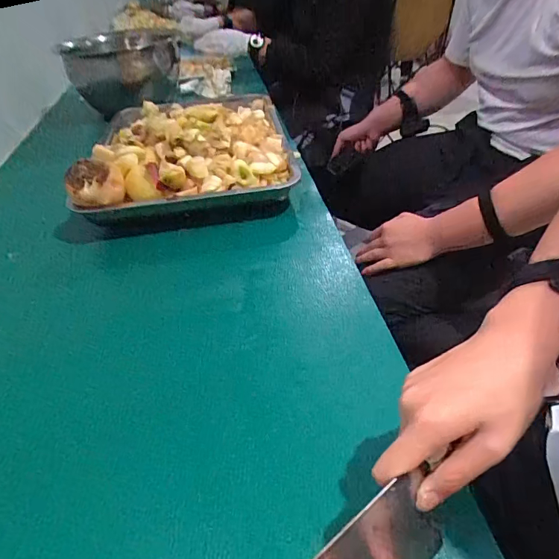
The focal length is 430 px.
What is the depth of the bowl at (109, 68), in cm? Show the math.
Edge pixels: (55, 50), (179, 50)
Physical span ≈ 30.6 cm
Span in pixels = 179 - 55 = 124 px
Distance from the camera = focal length × physical span / span in pixels = 430 × 30.6 / 124 = 106.1 cm
